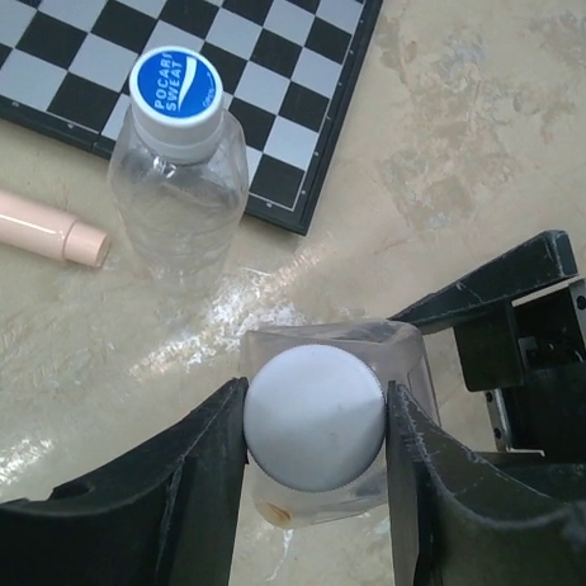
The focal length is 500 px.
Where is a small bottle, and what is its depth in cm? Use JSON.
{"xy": [178, 165], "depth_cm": 18.2}
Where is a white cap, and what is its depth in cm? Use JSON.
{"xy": [175, 85], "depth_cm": 16.0}
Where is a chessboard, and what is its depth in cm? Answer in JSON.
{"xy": [43, 64], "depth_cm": 33.7}
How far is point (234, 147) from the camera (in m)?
0.201
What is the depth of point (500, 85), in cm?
49.2
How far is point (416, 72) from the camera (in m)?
0.462
